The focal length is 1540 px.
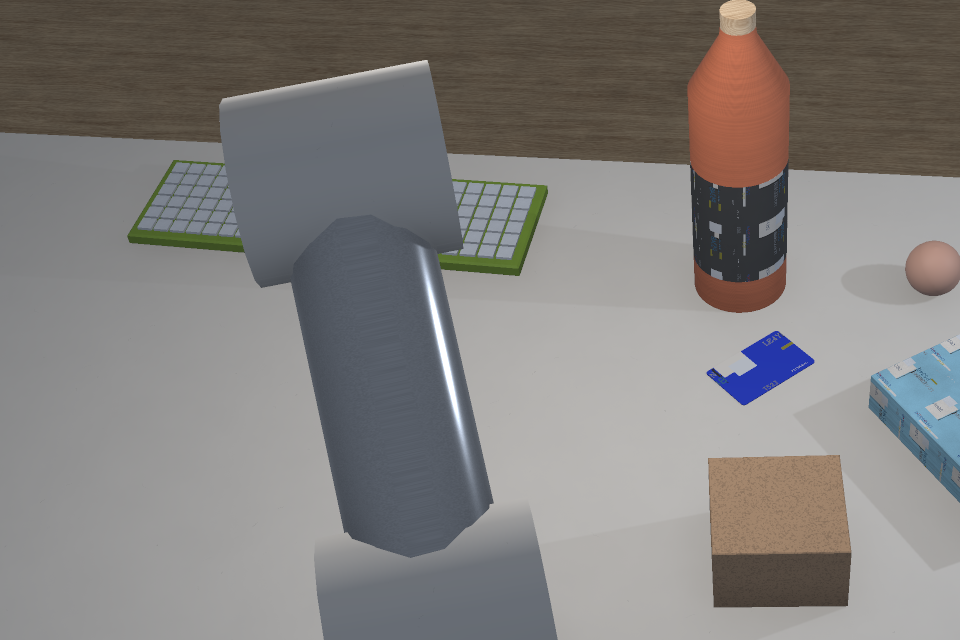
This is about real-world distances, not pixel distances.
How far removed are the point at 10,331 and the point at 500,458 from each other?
1.812ft

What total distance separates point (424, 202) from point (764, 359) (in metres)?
0.773

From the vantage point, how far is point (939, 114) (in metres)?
2.852

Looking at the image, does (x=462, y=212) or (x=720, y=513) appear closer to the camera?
(x=720, y=513)

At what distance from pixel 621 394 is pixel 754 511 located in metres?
0.235

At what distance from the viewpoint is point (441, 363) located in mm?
708

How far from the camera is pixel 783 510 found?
1.205 m

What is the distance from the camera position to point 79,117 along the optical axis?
3194mm

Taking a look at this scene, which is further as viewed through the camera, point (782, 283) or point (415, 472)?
point (782, 283)

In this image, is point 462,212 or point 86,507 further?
point 462,212

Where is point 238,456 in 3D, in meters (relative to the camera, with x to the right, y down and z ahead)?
(-0.222, 0.126, 1.414)

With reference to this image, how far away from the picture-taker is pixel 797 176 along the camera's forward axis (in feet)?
5.246

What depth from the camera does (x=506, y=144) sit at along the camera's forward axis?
2950mm

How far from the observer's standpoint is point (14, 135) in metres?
1.829

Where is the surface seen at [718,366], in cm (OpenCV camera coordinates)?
(22.0, 4.3, 141.9)

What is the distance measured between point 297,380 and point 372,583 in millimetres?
811

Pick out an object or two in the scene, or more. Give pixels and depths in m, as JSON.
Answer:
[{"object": "ball", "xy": [933, 268], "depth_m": 1.415}, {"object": "card", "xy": [760, 367], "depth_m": 1.412}]

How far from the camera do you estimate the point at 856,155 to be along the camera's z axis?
2798 mm
